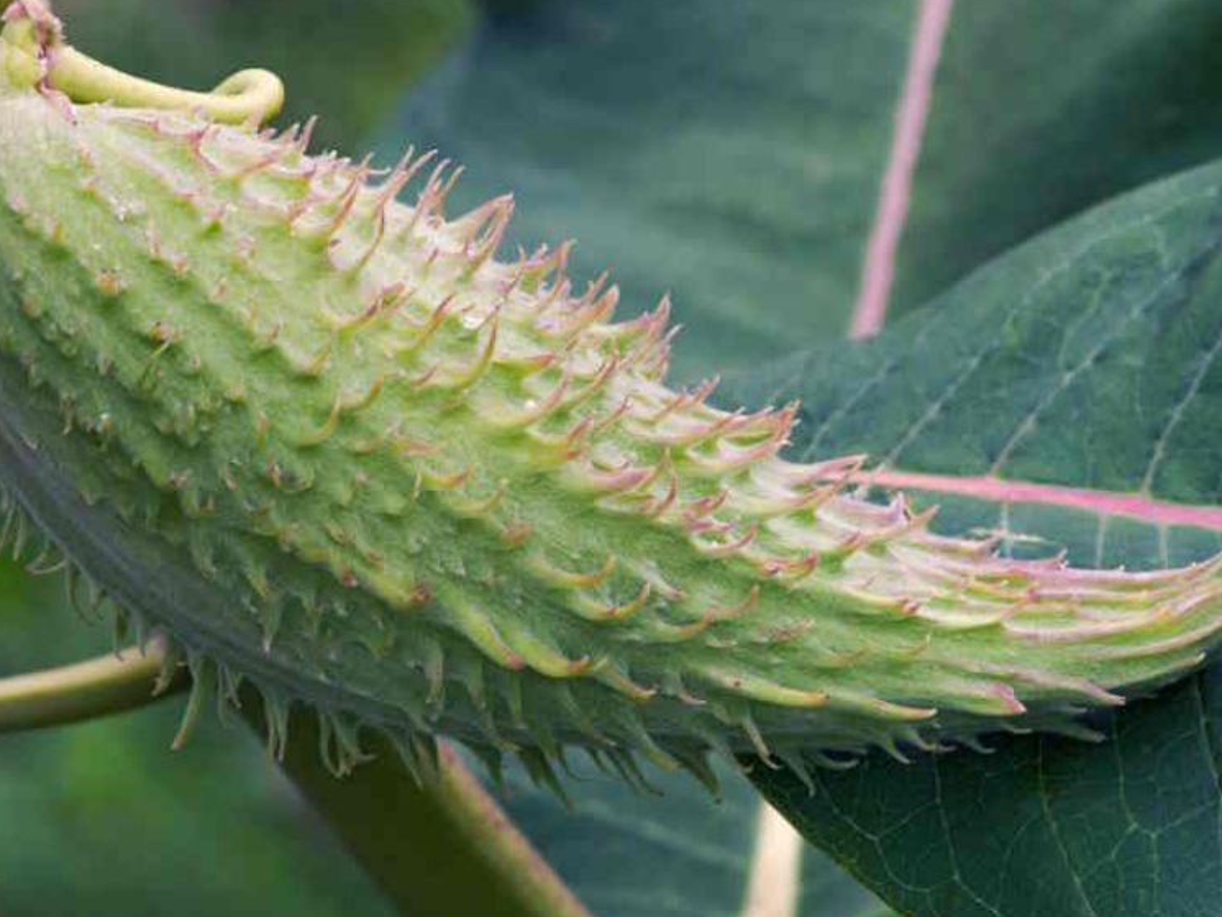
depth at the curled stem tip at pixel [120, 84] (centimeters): 24.4
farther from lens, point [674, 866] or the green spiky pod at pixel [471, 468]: point [674, 866]
